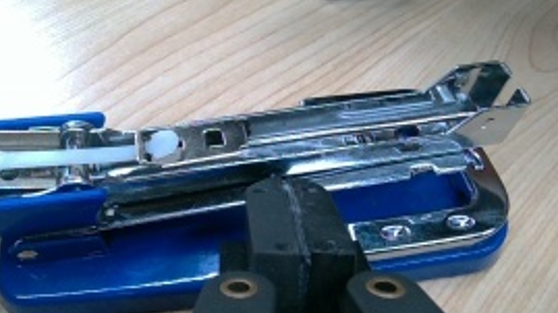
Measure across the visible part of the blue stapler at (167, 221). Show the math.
True size ≈ 4.3 cm
Opposite edges: (157, 127), (177, 306)
Size in the image = √((177 - 157)² + (306 - 127)²) = 180 px
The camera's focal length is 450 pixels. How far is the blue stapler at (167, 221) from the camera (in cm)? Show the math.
Distance = focal length × true size / size in the image = 450 × 4.3 / 180 = 10.8 cm
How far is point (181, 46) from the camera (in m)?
0.173
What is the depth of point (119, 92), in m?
0.158
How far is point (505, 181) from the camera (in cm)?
14.1
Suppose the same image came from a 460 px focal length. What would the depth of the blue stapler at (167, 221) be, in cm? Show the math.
Distance = focal length × true size / size in the image = 460 × 4.3 / 180 = 11.0 cm
